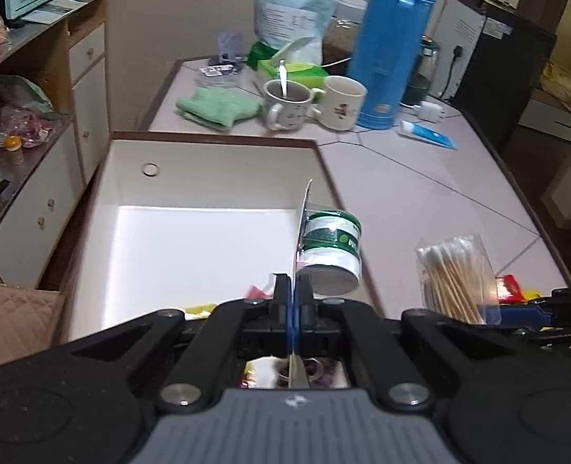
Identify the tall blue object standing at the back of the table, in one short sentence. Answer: It is a tall blue cylindrical container, only partly in view.
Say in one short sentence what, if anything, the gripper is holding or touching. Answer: The gripper seems to be holding a white container with a green label.
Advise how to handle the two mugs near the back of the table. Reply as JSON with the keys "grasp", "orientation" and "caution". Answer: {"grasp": "hold one mug at a time by its handle or around its body", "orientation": "keep it upright", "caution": "one mug has a utensil sticking out of it, and both could break if knocked"}
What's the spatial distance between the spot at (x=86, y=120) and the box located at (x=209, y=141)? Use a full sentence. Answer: The segment joining the spot at (x=86, y=120) and the box located at (x=209, y=141) has a length of 103.7 cm.
